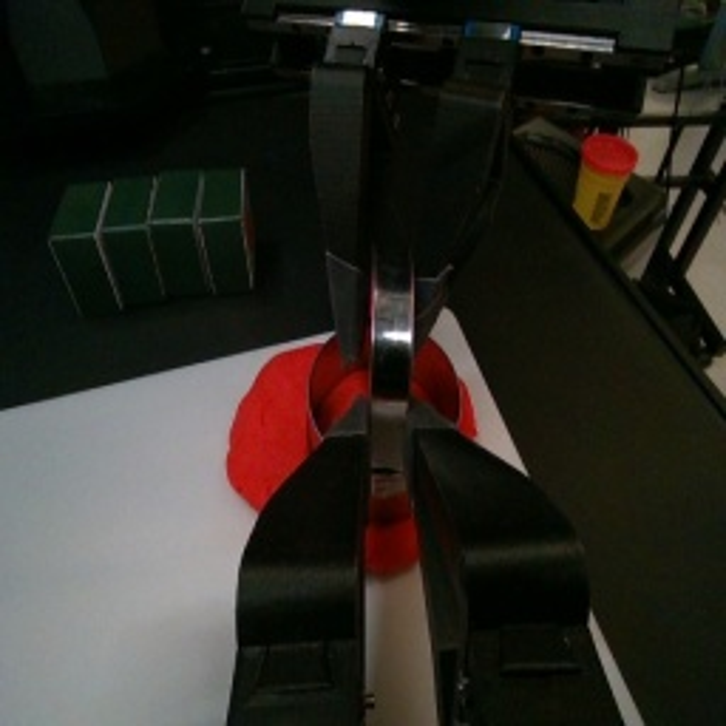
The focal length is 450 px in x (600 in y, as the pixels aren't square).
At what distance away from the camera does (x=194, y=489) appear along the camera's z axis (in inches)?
7.36

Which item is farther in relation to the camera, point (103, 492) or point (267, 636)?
point (103, 492)

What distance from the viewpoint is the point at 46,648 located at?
15.7 centimetres

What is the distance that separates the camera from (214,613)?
165 mm

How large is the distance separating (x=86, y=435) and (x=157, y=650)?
0.08 meters

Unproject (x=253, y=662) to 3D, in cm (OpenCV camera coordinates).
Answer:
(-1.8, 3.5, 7.0)

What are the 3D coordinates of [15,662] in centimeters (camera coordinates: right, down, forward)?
(-12.3, 7.8, 15.5)

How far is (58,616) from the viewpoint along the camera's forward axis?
0.531ft

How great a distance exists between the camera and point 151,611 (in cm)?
16.4

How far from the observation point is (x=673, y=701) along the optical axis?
0.521 feet

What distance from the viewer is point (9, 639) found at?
0.16 m

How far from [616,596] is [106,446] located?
0.22 metres

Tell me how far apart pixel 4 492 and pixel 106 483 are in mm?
41

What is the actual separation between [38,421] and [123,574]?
0.241ft

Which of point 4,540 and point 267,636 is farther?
point 4,540

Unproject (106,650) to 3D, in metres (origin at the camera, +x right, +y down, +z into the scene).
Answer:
(-0.093, 0.077, 0.158)

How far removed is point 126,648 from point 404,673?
3.94 inches

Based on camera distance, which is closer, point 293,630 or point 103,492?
point 293,630

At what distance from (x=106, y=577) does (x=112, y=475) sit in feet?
0.11

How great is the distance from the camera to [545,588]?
0.07 m

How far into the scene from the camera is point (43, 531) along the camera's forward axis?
0.18 meters
